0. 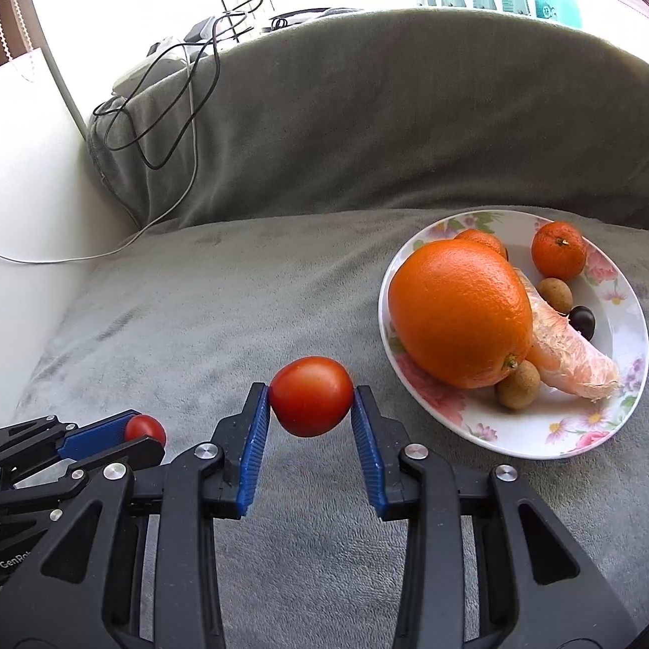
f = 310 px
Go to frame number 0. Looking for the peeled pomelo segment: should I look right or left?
Right.
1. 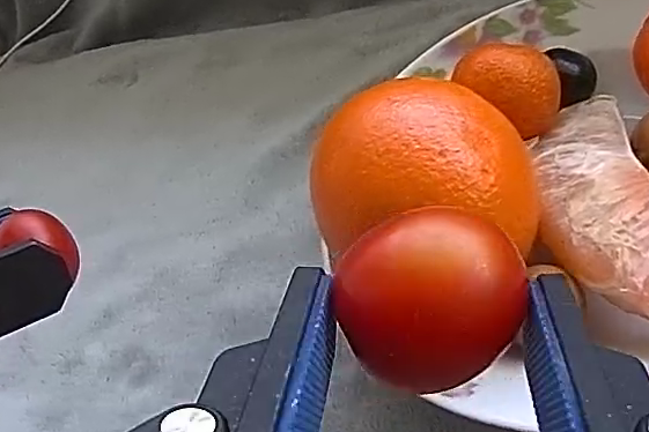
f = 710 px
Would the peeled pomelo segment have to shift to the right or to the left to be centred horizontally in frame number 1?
Left.
